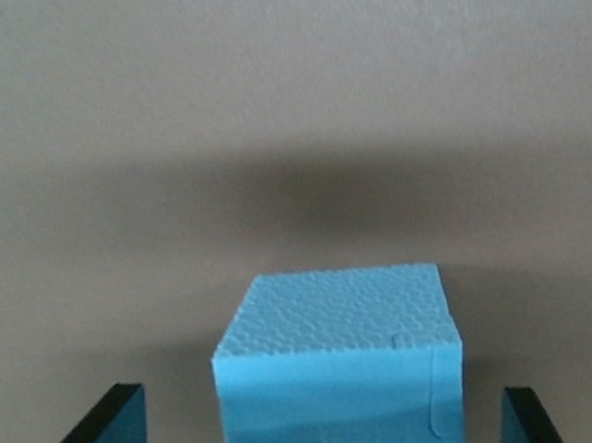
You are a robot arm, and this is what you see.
The distance from the gripper fingertips to the blue block near (x=339, y=406) is what, in metres?
0.030 m
